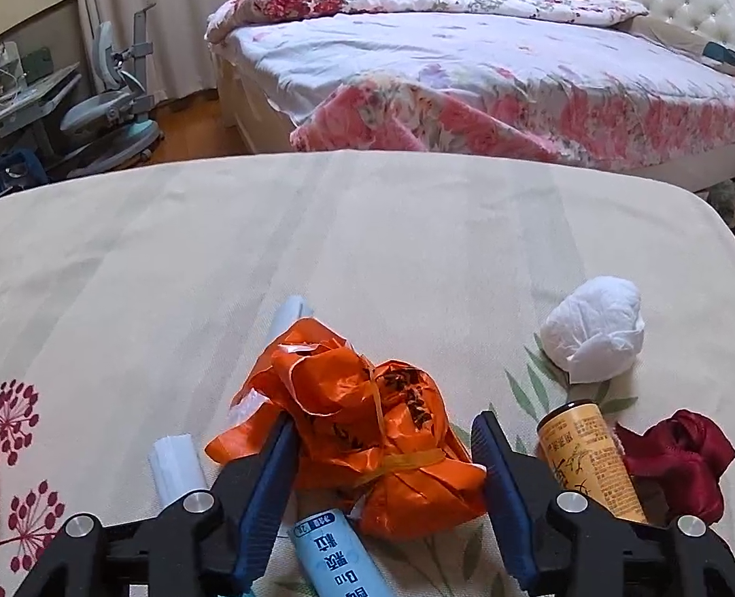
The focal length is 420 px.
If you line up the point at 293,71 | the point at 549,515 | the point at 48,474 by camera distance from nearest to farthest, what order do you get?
the point at 549,515 < the point at 48,474 < the point at 293,71

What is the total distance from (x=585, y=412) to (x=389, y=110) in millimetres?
374

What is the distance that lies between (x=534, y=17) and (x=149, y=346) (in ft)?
5.224

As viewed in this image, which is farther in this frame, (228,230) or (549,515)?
(228,230)

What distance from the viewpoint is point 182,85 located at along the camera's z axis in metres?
2.262

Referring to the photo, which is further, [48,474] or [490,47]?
[490,47]

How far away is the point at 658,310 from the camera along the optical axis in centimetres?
17.5

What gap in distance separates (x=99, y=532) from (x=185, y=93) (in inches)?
112.95

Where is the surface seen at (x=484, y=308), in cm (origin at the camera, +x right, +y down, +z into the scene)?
(5.3, 0.4, 18.4)

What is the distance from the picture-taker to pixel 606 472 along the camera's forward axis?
4.12 inches

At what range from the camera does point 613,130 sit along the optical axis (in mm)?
645

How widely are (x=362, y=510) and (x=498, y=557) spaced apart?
0.049 metres

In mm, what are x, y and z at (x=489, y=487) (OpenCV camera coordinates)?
(30, 46, 93)

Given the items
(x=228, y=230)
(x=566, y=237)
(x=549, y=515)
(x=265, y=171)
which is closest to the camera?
(x=549, y=515)

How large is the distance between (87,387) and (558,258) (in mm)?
246

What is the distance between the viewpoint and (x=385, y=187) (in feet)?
0.855

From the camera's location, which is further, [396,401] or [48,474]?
[48,474]

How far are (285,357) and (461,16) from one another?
1241mm

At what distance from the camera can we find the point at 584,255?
207 millimetres

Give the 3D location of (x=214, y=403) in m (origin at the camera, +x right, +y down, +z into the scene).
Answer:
(-0.062, 0.041, 0.157)

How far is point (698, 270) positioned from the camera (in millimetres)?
193

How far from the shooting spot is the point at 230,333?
0.601 ft

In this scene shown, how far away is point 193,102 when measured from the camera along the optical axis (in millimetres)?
2388
